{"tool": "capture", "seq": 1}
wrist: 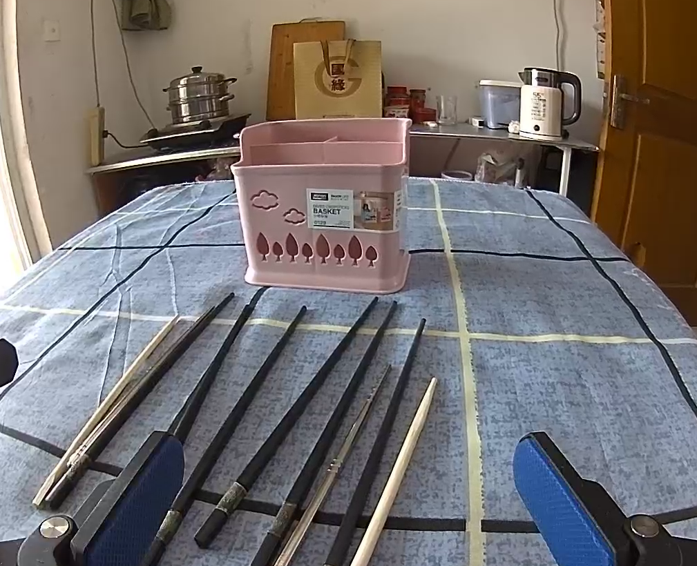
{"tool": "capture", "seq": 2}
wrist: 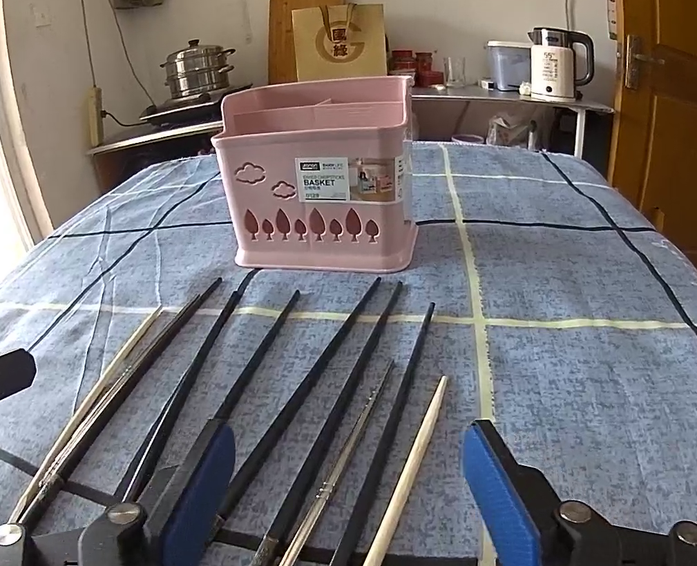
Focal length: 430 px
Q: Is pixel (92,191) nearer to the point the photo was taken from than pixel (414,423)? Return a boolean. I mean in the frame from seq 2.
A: False
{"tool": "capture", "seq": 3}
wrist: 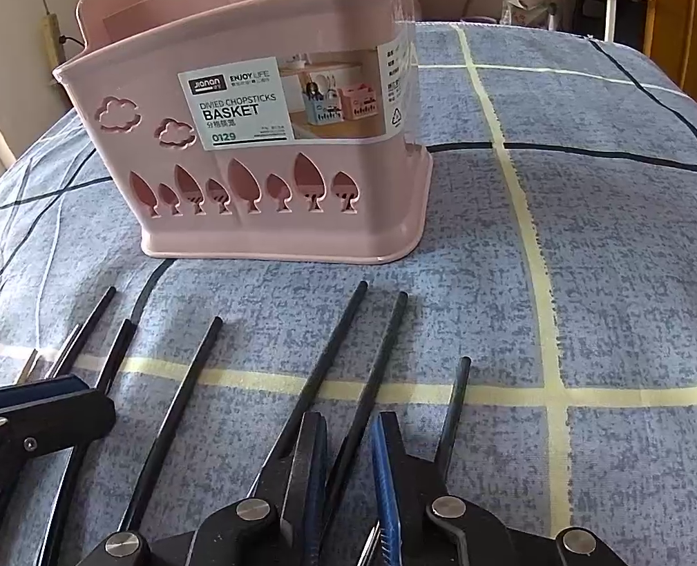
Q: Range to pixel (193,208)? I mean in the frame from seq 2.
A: 0.48 m, roughly.
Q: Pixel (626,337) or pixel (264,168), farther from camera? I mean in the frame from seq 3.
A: Pixel (264,168) is the more distant one.
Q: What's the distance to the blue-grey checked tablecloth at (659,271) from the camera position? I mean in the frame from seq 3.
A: 0.14 m, roughly.
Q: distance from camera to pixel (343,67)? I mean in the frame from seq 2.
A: Roughly 1.34 m from the viewpoint.
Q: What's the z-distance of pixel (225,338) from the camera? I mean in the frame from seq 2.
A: Pixel (225,338) sits about 0.26 m away.
